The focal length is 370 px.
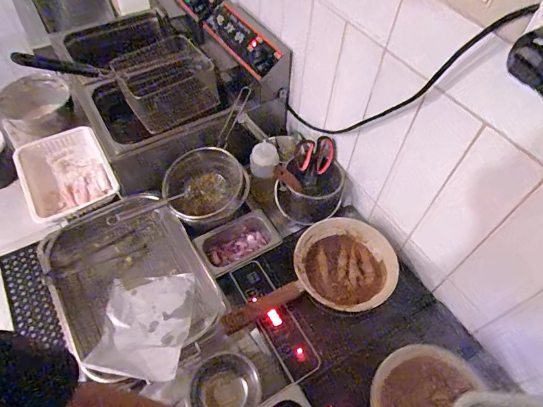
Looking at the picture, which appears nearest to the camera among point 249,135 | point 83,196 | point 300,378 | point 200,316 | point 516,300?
point 516,300

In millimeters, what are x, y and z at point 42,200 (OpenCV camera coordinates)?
(-597, -8, 959)

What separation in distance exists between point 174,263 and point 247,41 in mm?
572

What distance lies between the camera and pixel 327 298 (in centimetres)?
72.3

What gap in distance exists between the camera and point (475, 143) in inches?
20.91

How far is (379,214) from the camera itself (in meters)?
0.809

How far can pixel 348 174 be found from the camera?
85.7 centimetres

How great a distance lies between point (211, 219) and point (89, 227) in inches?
11.19

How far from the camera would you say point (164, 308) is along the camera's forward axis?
77.7 cm

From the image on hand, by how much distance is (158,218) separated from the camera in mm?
890

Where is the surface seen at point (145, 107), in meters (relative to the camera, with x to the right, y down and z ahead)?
(-0.345, -0.262, 1.004)

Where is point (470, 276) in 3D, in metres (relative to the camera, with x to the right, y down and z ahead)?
(0.354, 0.131, 0.657)

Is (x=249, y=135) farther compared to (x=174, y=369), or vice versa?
(x=249, y=135)

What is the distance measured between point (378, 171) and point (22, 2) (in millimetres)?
1945

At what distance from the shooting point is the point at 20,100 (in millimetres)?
1051

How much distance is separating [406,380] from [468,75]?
19.03 inches

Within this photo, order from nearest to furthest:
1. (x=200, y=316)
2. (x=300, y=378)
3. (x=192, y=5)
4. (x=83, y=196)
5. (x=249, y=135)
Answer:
(x=300, y=378) < (x=200, y=316) < (x=249, y=135) < (x=83, y=196) < (x=192, y=5)

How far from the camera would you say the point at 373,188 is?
0.802 m

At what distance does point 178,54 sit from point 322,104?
0.392 m

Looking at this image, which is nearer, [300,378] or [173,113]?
[300,378]

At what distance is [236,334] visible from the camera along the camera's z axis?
70.0 centimetres

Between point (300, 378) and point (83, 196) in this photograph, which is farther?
point (83, 196)

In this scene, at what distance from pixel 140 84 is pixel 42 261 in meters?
0.496
